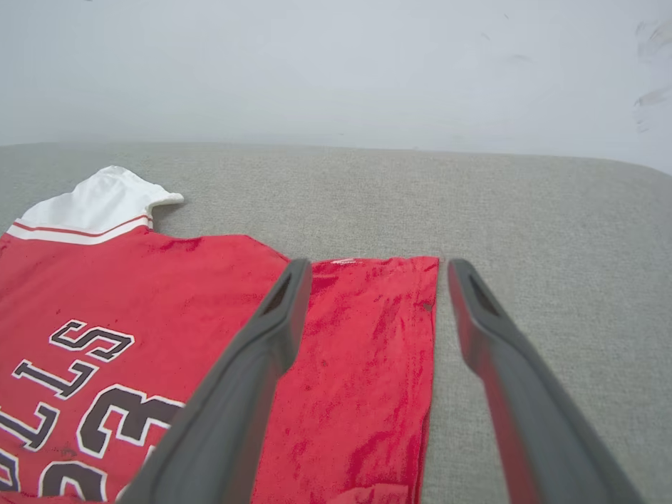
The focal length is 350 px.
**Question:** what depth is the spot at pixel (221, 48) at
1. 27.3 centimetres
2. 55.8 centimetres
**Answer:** 2. 55.8 centimetres

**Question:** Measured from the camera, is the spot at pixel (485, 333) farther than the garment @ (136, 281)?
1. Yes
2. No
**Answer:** 2. No

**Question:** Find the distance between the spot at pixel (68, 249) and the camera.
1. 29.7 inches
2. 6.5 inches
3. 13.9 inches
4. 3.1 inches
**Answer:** 3. 13.9 inches

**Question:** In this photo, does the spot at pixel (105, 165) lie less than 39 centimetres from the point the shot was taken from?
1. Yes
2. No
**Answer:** 2. No

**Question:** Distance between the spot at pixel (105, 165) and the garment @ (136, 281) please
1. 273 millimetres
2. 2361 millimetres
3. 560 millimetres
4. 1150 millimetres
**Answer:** 1. 273 millimetres

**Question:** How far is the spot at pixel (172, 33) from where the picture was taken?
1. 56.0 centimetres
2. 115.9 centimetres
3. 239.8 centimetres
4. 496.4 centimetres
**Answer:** 1. 56.0 centimetres

